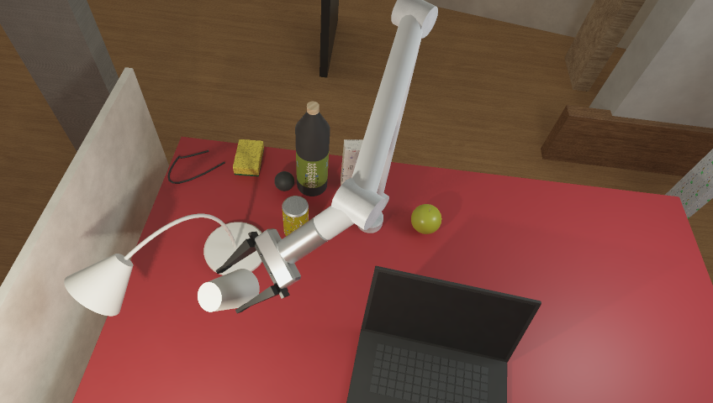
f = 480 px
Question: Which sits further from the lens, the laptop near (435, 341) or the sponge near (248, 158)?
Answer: The sponge.

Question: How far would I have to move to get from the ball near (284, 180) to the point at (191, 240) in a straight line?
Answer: 29.3cm.

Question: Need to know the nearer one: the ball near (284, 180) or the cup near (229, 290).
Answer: The cup.

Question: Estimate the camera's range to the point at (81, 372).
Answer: 119.2cm.

